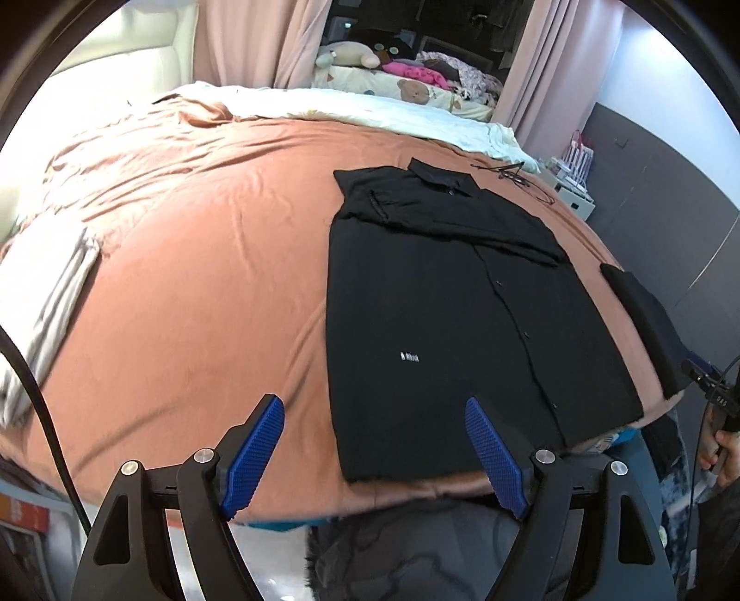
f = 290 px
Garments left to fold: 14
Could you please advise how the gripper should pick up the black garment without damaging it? Please pinch a fold of the fabric gently near an edge, keep clear of the buttons, and lift slowly so that nothing gets pulled.
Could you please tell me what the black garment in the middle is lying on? It is lying on a bed covered with an orange-brown sheet.
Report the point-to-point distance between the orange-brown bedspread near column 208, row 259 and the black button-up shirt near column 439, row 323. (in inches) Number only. 11.7
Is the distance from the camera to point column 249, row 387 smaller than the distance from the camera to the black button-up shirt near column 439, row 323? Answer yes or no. yes
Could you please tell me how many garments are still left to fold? There are 14 garments left to fold.
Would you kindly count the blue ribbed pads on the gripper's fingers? There are two blue ribbed pads.
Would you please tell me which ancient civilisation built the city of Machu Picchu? Machu Picchu was built by the Inca civilisation.
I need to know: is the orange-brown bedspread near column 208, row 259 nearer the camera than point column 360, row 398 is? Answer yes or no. no
